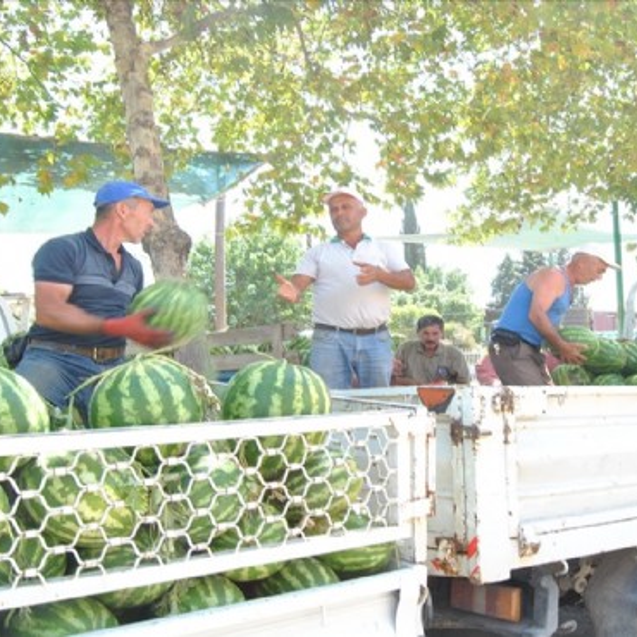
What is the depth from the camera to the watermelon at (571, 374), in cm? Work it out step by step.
Edge pixels: (550, 374), (590, 374)
True size across the view ≈ 29.3 cm
Size in pixels = 590 - 550 = 40 px
Focal length ≈ 910 px
Distance = focal length × true size / size in pixels = 910 × 29.3 / 40 = 666.6 cm
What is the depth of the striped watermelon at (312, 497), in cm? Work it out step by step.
Edge pixels: (286, 519), (356, 462)
True size across the view ≈ 26.3 cm
Size in pixels = √((356 - 286)² + (519 - 462)²) = 90 px
Distance = focal length × true size / size in pixels = 910 × 26.3 / 90 = 265.9 cm
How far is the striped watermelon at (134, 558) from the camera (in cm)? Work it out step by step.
Edge pixels: (82, 555), (179, 556)
True size across the view ≈ 24.5 cm
Size in pixels = √((179 - 82)² + (556 - 555)²) = 97 px
Distance = focal length × true size / size in pixels = 910 × 24.5 / 97 = 229.8 cm
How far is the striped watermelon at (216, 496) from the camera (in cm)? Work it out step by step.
Edge pixels: (165, 516), (234, 456)
True size across the view ≈ 24.4 cm
Size in pixels = √((234 - 165)² + (516 - 456)²) = 91 px
Distance = focal length × true size / size in pixels = 910 × 24.4 / 91 = 244.0 cm
